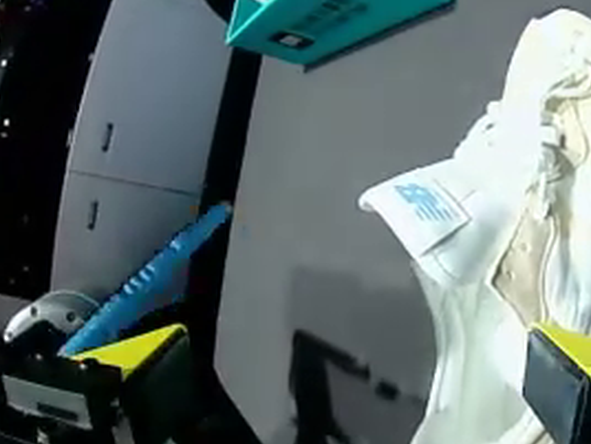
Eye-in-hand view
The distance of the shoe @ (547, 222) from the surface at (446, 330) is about 8.7 centimetres.
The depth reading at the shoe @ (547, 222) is 19.5 centimetres.
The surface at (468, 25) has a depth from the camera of 38.5 centimetres.
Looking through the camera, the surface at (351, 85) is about 58.6 centimetres away.
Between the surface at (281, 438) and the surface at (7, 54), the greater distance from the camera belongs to the surface at (7, 54).
